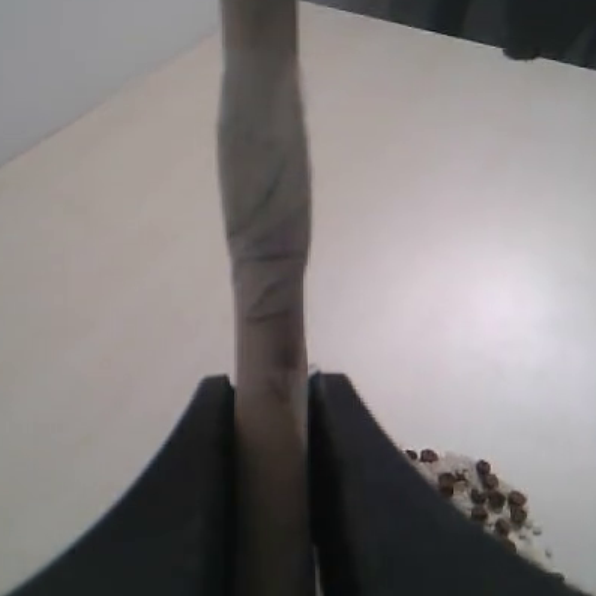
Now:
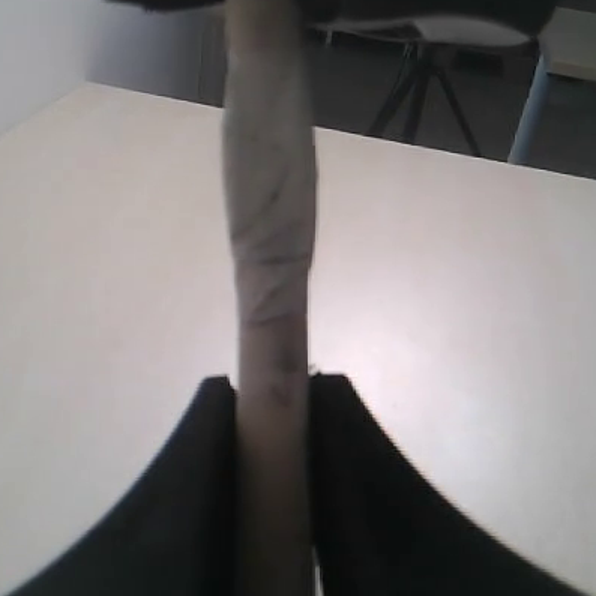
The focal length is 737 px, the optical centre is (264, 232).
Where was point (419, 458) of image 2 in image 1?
[589, 348]
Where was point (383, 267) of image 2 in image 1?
[561, 182]
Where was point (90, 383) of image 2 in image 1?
hidden
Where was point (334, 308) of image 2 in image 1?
[510, 213]
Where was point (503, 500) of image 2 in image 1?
out of view
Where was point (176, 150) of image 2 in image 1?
[359, 61]
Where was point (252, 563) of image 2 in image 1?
on the gripper
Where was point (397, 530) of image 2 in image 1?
on the gripper
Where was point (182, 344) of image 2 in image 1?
[369, 229]
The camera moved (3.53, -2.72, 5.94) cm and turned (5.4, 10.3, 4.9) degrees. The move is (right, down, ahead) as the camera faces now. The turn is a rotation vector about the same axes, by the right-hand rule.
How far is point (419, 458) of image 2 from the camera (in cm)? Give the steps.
Same point in image 1: (589, 348)
Lens distortion: small
Without the rotation = (589, 348) rotated by (-5.4, -10.3, -4.9) degrees = (456, 389)
Disparity in y = 389 - 458 = -69 px
Pixels from centre = 389 - 232 = 157 px
Depth = (focal length * move down - pixels from centre * move ahead) / disparity = (737 * (-2.72) - 157 * 5.94) / (-69) = (-2004.64 - 932.58) / (-69) = -2937.22 / (-69) = 42.6 cm
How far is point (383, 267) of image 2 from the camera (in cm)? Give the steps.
Same point in image 1: (561, 182)
Lens distortion: small
Without the rotation = (561, 182) rotated by (-5.4, -10.3, -4.9) degrees = (413, 234)
Disparity in y = 234 - 267 = -33 px
Pixels from centre = 234 - 232 = 2 px
Depth = (focal length * move down - pixels from centre * move ahead) / disparity = (737 * (-2.72) - 2 * 5.94) / (-33) = (-2004.64 - 11.88) / (-33) = -2016.52 / (-33) = 61.1 cm
